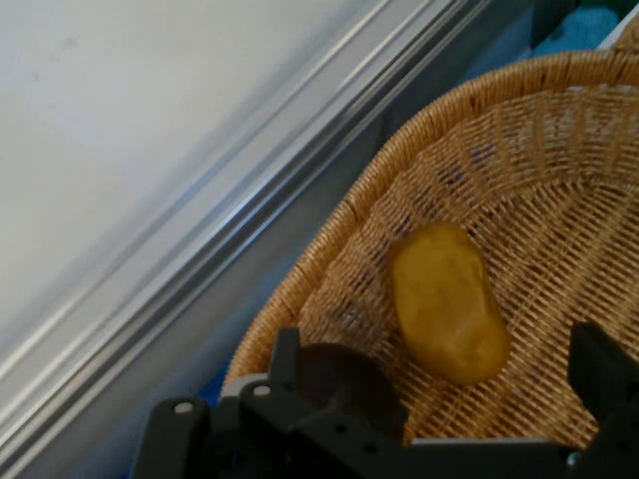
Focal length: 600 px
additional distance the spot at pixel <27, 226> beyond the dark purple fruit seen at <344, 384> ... 0.154 m
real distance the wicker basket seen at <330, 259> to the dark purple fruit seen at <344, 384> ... 0.074 m
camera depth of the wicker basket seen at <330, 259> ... 0.342 m
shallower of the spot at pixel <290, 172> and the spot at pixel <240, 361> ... the spot at pixel <240, 361>
